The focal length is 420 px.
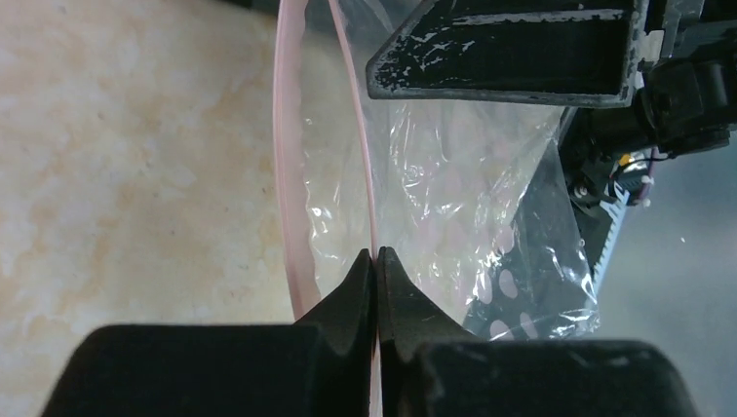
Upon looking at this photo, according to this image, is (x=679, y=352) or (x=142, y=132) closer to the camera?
(x=142, y=132)

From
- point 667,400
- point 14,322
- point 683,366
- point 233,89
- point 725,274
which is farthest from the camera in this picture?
point 725,274

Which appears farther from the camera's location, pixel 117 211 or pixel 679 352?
pixel 679 352

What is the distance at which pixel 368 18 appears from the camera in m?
0.30

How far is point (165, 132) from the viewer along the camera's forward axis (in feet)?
0.89

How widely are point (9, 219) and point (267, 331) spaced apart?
0.891ft

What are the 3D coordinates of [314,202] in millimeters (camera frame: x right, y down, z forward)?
(-41, -5, 322)

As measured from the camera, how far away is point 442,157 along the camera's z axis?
0.36 meters

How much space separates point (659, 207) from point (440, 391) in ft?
1.94

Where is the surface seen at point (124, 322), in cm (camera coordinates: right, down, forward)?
(-14.3, 6.7, 25.0)

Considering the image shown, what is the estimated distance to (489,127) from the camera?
388 millimetres

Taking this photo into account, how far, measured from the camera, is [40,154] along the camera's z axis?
0.24 m

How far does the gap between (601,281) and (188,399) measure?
0.49m

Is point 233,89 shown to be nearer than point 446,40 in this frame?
No

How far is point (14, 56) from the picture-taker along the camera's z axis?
9.49 inches

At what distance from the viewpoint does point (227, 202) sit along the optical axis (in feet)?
0.94

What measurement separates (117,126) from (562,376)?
292 mm

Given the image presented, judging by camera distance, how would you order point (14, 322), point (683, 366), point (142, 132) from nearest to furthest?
point (14, 322) → point (142, 132) → point (683, 366)

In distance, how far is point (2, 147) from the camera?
9.21 inches

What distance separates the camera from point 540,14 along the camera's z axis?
0.12 m

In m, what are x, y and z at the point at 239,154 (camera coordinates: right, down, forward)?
(-0.089, -0.037, 0.292)

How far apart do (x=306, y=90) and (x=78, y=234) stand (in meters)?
0.18

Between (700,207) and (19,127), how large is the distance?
0.71 metres
